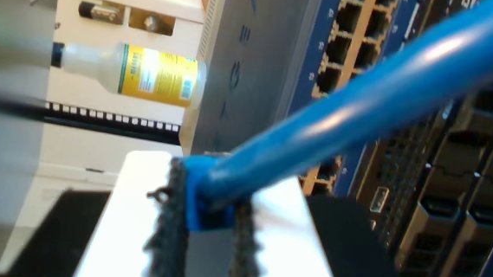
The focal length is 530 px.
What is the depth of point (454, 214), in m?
0.271
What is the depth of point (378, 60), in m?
0.242
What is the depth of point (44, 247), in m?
0.078
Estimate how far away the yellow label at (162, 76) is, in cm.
68.5
